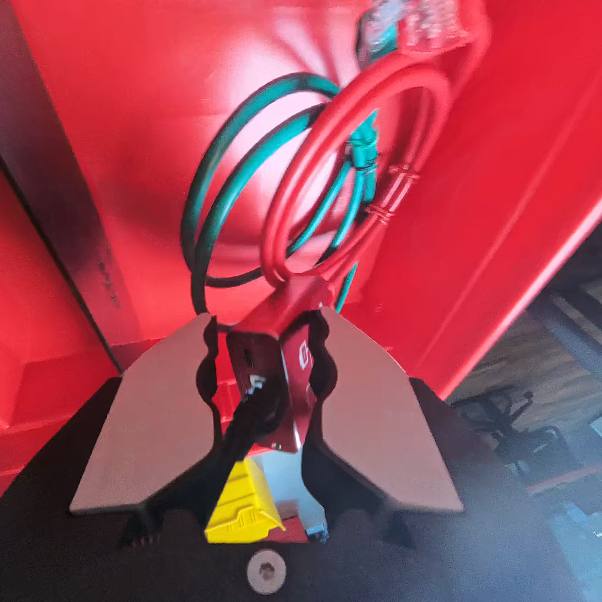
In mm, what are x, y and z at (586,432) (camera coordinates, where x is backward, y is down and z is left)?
(-5090, 1952, -4071)

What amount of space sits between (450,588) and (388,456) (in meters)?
0.026

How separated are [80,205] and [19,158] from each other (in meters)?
0.030

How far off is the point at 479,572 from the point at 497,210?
15.7 centimetres

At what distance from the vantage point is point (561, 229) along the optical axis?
147 mm

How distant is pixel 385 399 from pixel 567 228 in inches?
4.43

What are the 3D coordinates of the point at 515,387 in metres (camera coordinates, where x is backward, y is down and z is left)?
(-3.080, 0.788, -1.853)

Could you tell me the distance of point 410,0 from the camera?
103 mm

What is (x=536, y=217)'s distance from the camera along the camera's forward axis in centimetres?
15.4

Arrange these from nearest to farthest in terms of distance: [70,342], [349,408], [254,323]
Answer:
[349,408] → [254,323] → [70,342]

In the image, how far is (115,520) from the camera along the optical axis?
52mm

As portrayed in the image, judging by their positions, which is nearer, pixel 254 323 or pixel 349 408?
pixel 349 408

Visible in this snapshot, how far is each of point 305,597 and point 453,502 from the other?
3.4cm

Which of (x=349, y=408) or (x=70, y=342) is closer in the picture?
(x=349, y=408)

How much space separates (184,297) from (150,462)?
0.574ft

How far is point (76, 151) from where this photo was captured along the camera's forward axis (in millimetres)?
151

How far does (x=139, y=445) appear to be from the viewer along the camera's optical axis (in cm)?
6.7

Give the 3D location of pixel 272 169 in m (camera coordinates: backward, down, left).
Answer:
(-0.190, -0.070, 0.017)

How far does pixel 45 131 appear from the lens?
0.450 ft

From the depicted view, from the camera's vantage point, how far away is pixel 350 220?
0.205m

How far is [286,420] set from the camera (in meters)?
0.121

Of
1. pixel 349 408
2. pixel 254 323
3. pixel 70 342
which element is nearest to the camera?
pixel 349 408
